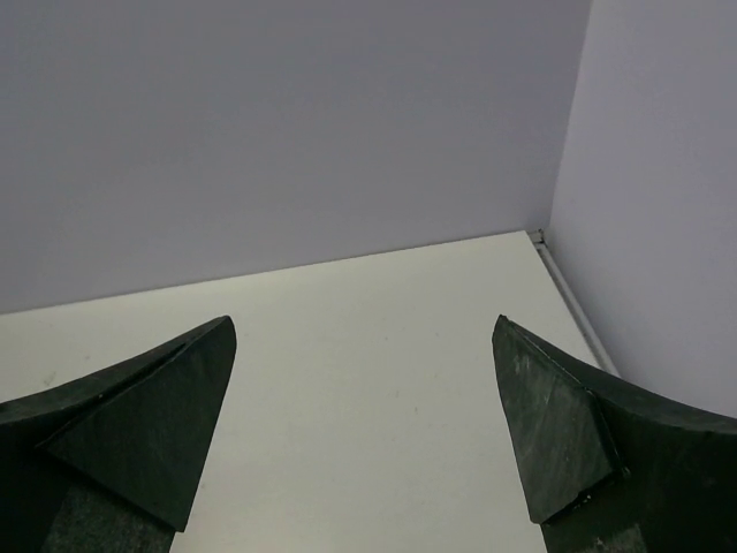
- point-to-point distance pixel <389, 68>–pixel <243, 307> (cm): 46
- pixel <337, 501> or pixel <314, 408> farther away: pixel <314, 408>
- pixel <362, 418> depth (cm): 62
